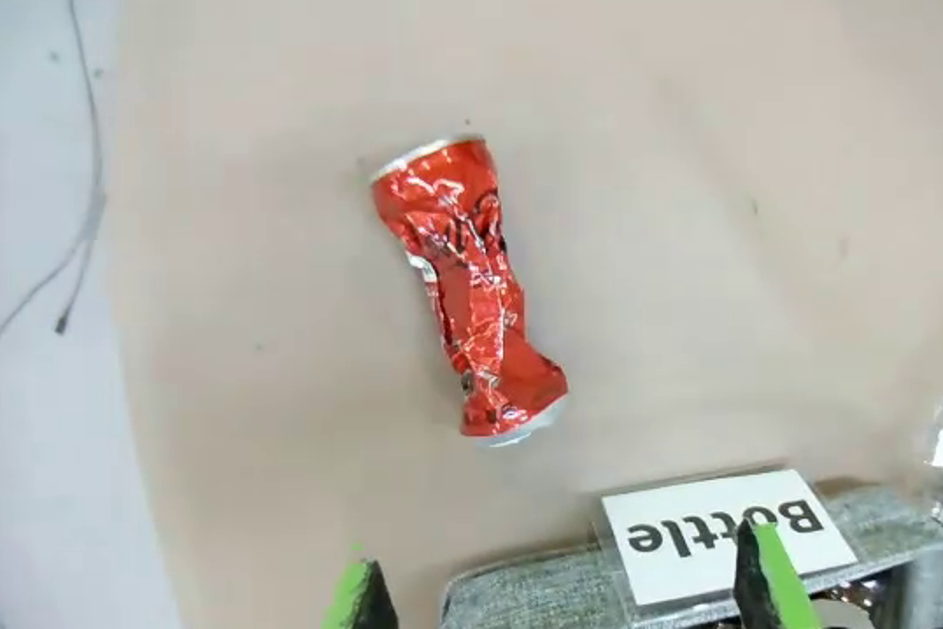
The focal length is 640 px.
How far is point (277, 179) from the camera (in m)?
0.26
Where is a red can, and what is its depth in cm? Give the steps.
Location: (472, 293)
Edge pixels: (422, 148), (518, 435)
Apparent size = √((518 - 422)² + (435 - 148)²) = 303 px
Actual size ≈ 11.7 cm
Depth = focal length × actual size / apparent size = 640 × 11.7 / 303 = 24.7 cm
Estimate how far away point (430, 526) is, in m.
0.31
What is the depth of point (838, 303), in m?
0.32
